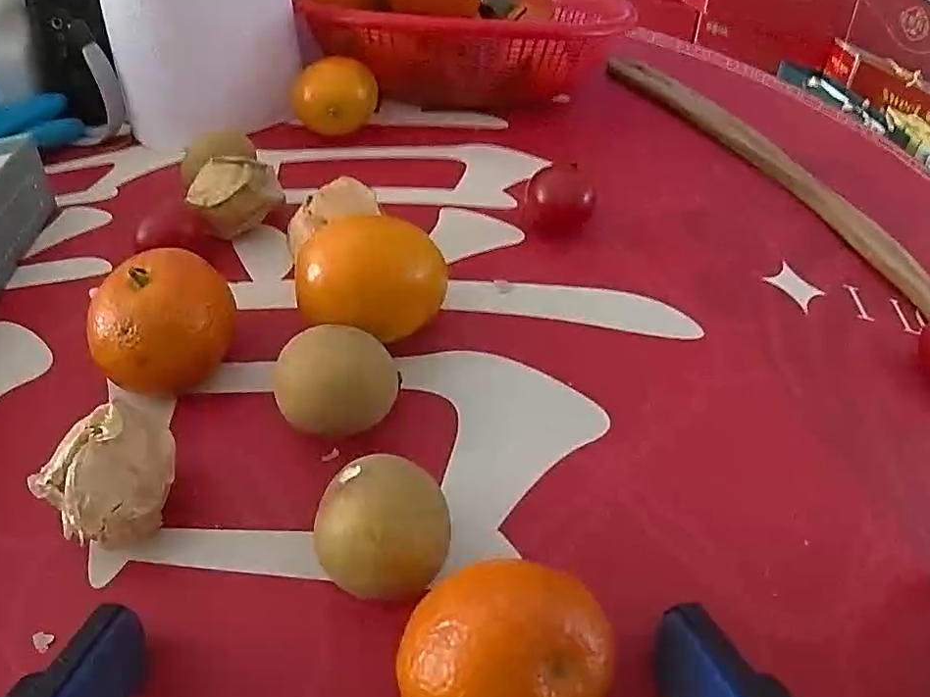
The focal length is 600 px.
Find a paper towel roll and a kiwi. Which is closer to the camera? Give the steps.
Paper towel roll: at (196, 2), depth ≈ 17.4 cm
Kiwi: at (382, 524), depth ≈ 10.4 cm
Depths: 10.4 < 17.4
Answer: kiwi
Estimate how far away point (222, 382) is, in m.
0.149
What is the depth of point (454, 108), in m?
0.241
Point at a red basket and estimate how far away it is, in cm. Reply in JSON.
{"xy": [420, 60], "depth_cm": 20.7}
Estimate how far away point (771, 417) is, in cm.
14.3
